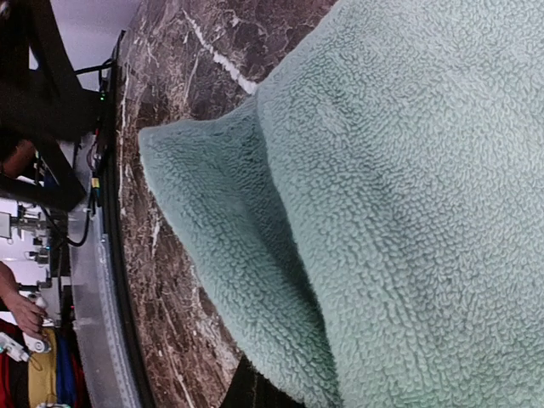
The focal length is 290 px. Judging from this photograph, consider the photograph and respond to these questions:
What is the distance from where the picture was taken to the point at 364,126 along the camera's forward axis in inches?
3.12

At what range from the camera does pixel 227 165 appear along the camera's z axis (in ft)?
0.326

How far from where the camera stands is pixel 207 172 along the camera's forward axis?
0.305ft

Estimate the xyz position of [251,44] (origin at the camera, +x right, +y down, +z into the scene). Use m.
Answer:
(-0.007, -0.083, 0.135)

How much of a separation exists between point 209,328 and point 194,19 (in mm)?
220

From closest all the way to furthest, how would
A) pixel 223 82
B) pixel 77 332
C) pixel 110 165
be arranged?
pixel 223 82, pixel 110 165, pixel 77 332

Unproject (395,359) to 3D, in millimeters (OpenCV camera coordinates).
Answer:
(31, 36, 57)

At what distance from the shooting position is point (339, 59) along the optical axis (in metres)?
0.083

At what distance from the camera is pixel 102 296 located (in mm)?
317

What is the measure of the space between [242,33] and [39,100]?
0.110 m

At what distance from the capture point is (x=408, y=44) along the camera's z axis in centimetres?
7.0

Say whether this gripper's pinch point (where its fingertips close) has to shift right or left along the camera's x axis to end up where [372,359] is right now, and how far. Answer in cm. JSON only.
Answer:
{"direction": "right", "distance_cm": 2.5}

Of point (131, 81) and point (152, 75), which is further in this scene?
point (131, 81)

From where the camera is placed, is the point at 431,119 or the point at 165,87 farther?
the point at 165,87

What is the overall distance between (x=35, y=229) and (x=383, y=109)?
11.122 feet

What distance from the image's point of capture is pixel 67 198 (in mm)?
117

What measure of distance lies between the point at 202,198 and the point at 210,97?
0.095m

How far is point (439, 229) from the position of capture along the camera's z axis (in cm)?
6.5

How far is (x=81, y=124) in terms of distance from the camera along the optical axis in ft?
0.280

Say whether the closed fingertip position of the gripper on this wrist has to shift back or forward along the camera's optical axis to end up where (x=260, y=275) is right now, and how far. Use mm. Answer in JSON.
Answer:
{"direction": "back", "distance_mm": 18}

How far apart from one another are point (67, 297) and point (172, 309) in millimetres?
674

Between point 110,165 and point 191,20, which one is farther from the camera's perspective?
point 110,165

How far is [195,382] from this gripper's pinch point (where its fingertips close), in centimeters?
9.1

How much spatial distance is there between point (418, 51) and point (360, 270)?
0.210 feet

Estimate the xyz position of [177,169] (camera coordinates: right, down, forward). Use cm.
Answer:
(-2.7, -1.1, 8.9)

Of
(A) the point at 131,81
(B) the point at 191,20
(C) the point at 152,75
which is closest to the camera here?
(B) the point at 191,20

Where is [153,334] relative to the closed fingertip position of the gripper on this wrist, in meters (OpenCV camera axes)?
(-0.086, 0.048, 0.105)
